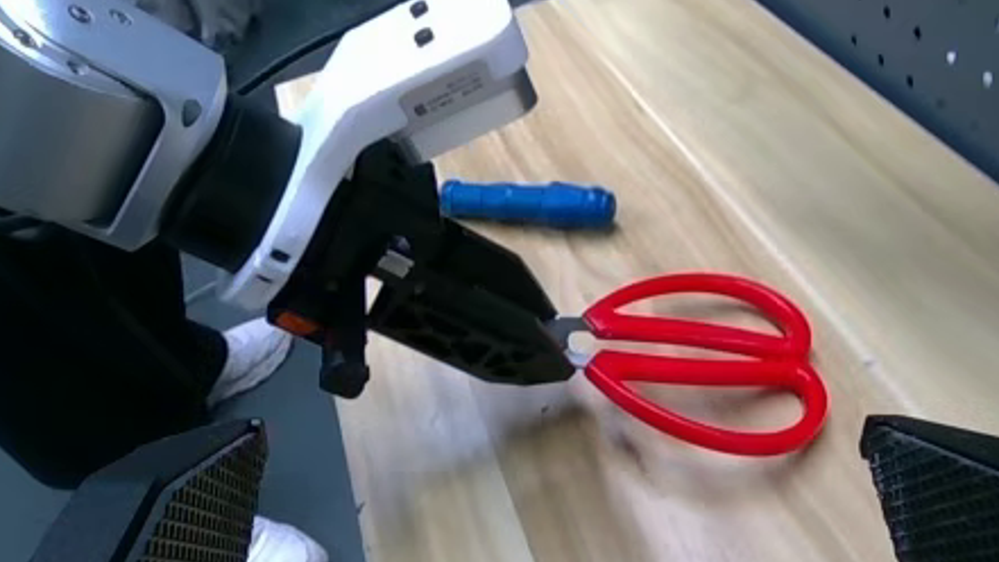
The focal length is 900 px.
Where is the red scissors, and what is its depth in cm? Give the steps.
Location: (771, 361)
Edge pixels: (556, 321), (824, 388)
Size in pixels = √((824 − 556)² + (388 − 321)²) = 276 px
Real size ≈ 9.8 cm
Depth = focal length × real size ÷ size in pixels = 900 × 9.8 ÷ 276 = 32.0 cm
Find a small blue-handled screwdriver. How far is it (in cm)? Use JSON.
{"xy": [560, 205], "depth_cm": 40.9}
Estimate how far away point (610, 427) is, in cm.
33.3
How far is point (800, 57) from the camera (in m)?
0.49
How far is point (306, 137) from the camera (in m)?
0.26
